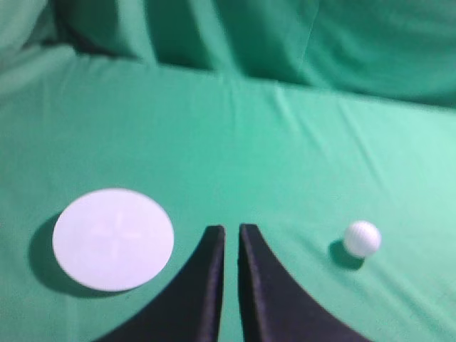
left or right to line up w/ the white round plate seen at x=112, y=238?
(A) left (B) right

A

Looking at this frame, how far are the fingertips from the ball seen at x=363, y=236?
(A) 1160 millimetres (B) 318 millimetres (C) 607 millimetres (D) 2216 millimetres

B

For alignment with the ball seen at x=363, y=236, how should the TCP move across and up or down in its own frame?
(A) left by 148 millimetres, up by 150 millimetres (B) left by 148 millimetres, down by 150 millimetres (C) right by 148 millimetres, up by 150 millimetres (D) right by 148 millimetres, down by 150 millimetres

D

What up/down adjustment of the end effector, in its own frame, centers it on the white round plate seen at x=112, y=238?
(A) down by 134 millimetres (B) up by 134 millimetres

A

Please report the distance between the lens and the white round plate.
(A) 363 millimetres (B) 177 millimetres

A

